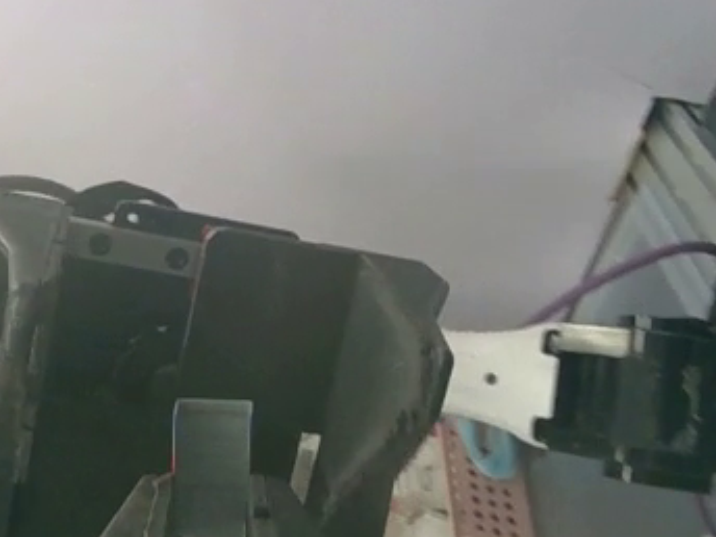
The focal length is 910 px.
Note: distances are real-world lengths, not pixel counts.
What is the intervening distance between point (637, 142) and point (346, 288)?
0.60 meters

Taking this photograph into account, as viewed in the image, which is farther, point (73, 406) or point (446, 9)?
point (446, 9)

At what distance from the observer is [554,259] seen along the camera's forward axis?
0.83m

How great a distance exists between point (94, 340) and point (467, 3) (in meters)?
0.55

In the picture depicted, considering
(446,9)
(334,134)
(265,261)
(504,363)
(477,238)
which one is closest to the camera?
(265,261)

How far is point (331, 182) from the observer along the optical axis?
0.79 m

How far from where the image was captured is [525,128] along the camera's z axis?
0.76 meters

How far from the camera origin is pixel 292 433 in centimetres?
23.0

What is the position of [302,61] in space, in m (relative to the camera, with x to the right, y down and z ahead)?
(-0.045, -0.167, 0.725)

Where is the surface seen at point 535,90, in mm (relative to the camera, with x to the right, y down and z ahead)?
(140, -143, 745)

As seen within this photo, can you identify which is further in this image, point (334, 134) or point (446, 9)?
point (334, 134)

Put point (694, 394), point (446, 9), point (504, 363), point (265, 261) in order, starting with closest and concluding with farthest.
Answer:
point (265, 261) → point (694, 394) → point (504, 363) → point (446, 9)

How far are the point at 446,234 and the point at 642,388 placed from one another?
0.39 metres

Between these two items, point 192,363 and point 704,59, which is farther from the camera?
point 704,59

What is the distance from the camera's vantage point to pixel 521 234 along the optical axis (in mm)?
818

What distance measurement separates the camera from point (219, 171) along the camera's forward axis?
77.6 centimetres

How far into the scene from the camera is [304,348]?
0.740ft

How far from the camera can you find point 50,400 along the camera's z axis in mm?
227

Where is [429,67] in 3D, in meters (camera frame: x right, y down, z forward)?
(0.056, -0.161, 0.732)

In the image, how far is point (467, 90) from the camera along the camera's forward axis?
29.28 inches

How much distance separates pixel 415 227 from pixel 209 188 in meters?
0.18

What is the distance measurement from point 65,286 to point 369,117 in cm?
55.2

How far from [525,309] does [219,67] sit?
362 millimetres
